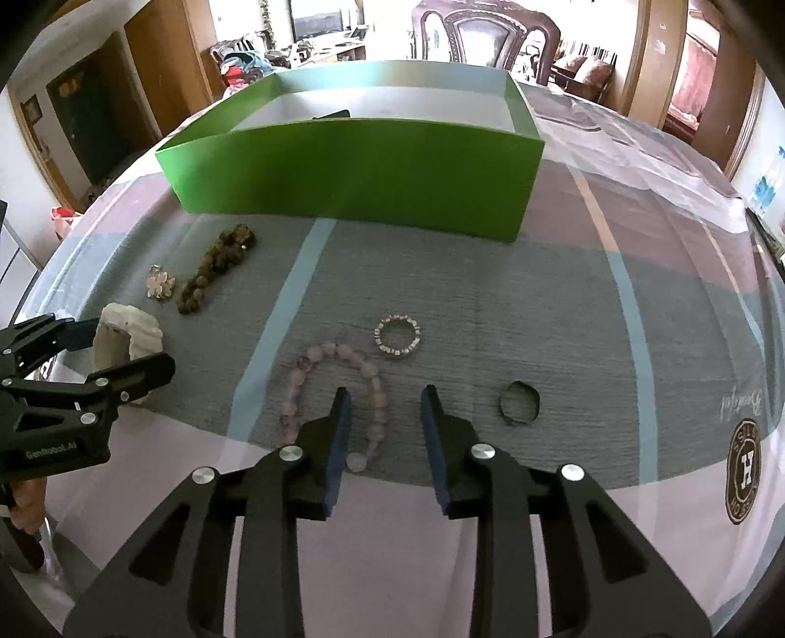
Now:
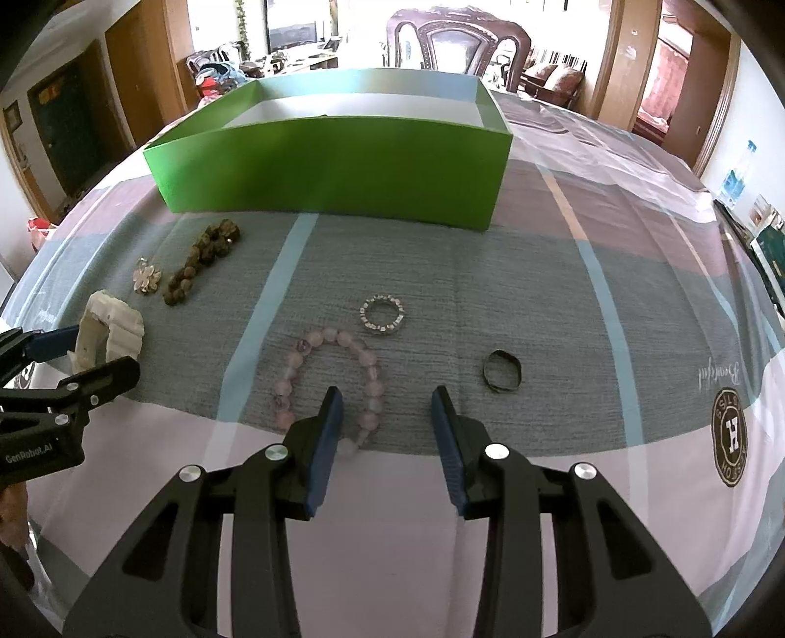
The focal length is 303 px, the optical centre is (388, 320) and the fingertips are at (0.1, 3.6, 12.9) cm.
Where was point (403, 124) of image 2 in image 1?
[426, 127]
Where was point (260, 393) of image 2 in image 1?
[269, 414]
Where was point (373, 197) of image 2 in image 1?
[392, 204]
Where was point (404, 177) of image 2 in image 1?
[426, 184]
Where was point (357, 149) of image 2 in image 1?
[375, 153]
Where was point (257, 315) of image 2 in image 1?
[269, 331]
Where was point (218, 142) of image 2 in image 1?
[229, 145]
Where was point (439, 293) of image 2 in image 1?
[457, 313]
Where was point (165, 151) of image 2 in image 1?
[177, 153]
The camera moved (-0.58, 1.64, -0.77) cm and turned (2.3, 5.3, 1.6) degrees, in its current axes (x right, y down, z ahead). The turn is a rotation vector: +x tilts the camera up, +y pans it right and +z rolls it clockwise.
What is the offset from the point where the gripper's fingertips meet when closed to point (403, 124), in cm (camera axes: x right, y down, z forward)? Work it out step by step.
In image 1: (426, 127)
Lens distortion: too large to triangulate
Estimated depth ≈ 13.8 cm
Right of the camera ≈ 0.8 cm
Down from the camera ≈ -10.5 cm
From the fingertips = (right, down, depth) − fingertips = (0.8, -10.5, 13.8) − (0.1, 3.6, 12.9) = (0.7, -14.1, 0.9) cm
Is that point where the fingertips would close? no
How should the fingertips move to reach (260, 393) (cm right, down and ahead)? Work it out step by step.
In image 1: (269, 414)
Lens distortion: small
Without the rotation = (269, 414) rotated by (-2.3, -5.3, -1.6) degrees = (236, 436)
Parallax in y = 436 − 393 = 43 px
Pixels from centre = 436 − 320 = 116 px
Depth = (focal length × move down − pixels from centre × move ahead) / parallax = (303 × 1.64 − 116 × (-0.77)) / 43 = (496.92 − (-89.32)) / 43 = 586.24 / 43 = 13.6 cm
Right of the camera ≈ -6.3 cm
Down from the camera ≈ 3.6 cm
From the fingertips = (right, down, depth) − fingertips = (-6.3, 3.6, 13.6) − (0.1, 3.6, 12.9) = (-6.4, 0.0, 0.7) cm
Is that point where the fingertips would close? no
